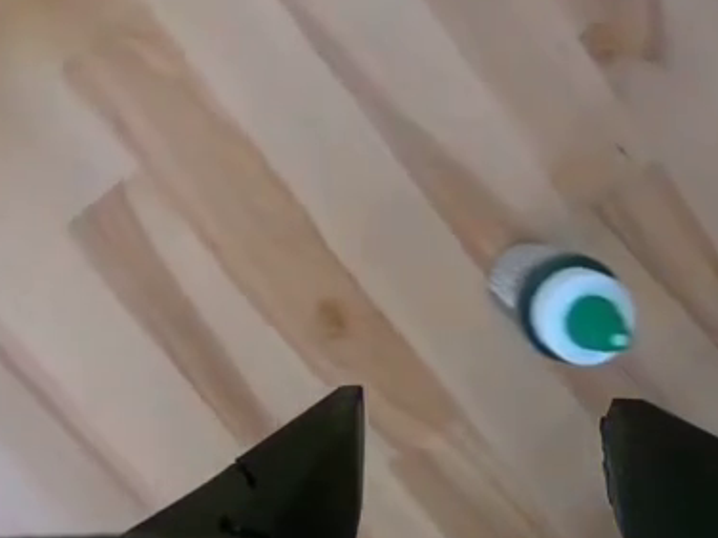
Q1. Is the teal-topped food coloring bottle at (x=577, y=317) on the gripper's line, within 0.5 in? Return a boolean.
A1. False

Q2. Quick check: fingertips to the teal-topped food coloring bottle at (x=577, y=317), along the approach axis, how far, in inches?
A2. 2.7 in.

